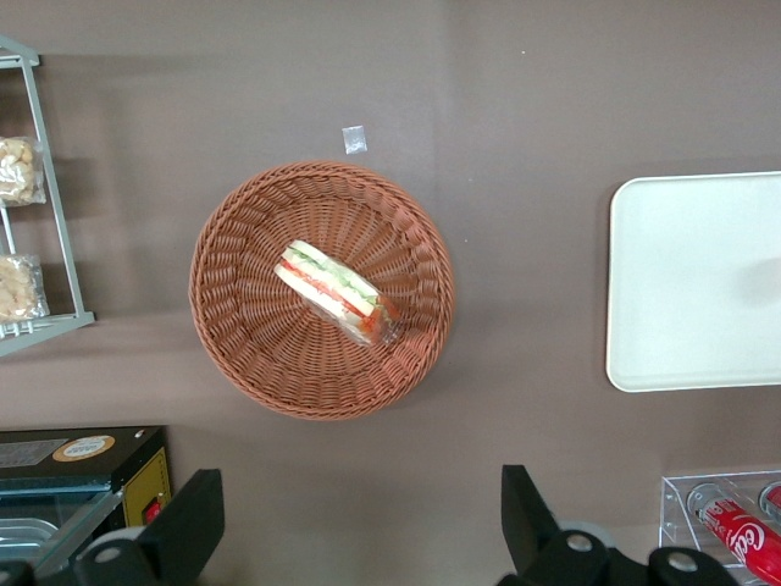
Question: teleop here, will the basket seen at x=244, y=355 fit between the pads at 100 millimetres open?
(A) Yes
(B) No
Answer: B

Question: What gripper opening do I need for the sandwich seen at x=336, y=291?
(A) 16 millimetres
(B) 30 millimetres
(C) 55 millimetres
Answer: C

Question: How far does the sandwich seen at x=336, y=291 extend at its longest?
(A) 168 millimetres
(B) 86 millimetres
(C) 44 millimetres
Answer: A

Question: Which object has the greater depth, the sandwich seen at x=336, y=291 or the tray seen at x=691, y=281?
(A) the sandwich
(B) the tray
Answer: B

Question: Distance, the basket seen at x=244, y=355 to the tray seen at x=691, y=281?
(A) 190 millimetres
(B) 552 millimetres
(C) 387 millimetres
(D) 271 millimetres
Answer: B

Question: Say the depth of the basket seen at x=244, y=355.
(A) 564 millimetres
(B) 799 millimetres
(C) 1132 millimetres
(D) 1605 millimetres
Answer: A

